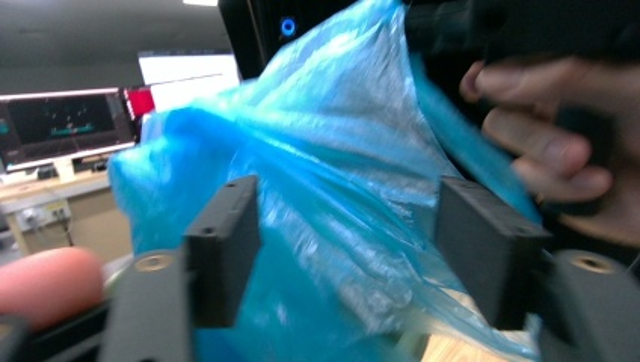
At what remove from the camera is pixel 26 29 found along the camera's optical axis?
4614 mm

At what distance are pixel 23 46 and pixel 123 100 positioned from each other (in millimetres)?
4906

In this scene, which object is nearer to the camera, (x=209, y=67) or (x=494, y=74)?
(x=494, y=74)

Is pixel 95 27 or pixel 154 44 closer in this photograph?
pixel 95 27

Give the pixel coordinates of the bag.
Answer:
[340, 187]

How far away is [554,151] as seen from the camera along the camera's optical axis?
0.490 feet

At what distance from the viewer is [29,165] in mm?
1561

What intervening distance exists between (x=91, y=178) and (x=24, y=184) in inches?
11.26

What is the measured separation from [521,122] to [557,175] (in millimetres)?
30

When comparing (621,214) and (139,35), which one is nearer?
(621,214)

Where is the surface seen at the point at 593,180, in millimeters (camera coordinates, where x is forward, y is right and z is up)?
(150, 127, 0)

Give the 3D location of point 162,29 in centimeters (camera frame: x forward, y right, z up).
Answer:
(567.6, -274.4, 264.9)

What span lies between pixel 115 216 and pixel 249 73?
92.0cm

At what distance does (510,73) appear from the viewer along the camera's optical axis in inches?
5.84

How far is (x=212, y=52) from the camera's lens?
5242mm

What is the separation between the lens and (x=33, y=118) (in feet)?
5.164

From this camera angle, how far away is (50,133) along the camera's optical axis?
1.624m

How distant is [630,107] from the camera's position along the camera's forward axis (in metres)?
0.137
